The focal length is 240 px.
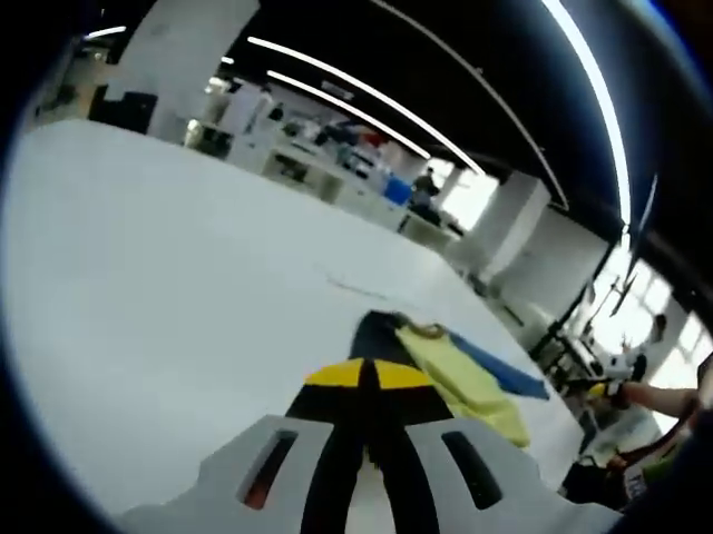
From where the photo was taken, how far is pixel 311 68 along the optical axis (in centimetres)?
399.8

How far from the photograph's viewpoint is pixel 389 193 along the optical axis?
2.663 m

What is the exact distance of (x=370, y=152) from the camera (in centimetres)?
548.4

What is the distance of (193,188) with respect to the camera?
46.9cm

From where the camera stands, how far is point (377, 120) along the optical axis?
5.379m

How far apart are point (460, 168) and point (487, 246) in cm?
259.2

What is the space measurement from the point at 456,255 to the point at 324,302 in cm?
259.5

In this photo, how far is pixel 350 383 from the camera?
87 mm

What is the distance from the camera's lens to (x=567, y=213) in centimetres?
347.7

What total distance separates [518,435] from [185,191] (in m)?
0.856

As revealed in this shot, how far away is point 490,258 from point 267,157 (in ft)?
12.315

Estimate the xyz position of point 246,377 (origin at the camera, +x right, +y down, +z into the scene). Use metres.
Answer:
(-0.126, 0.124, 0.205)

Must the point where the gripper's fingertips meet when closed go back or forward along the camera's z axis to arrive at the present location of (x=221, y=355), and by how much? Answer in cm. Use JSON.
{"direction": "forward", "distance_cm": 8.3}

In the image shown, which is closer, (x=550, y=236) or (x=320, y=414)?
(x=320, y=414)

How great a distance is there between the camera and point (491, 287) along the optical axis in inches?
148.89

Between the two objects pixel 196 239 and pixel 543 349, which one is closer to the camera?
pixel 196 239

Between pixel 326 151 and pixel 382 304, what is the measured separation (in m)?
5.571

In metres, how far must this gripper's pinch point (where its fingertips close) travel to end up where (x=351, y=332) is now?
0.252

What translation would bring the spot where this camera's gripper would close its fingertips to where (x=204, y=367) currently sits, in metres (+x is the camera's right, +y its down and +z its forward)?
(-0.164, 0.060, 0.058)

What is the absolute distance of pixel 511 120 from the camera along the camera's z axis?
92.54 inches

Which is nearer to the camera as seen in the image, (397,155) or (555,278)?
(555,278)

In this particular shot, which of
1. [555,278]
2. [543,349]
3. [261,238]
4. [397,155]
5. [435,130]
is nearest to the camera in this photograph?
[261,238]

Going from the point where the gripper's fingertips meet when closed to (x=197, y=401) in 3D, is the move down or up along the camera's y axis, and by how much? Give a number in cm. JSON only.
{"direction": "down", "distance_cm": 8.0}

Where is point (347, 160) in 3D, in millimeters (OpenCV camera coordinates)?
(-448, -2323, 5157)

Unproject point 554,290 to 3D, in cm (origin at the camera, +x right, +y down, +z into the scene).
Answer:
(349.2, 56.5, 334.8)

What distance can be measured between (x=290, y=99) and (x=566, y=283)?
7308 millimetres

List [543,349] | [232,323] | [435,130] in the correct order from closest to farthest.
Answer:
[232,323], [543,349], [435,130]
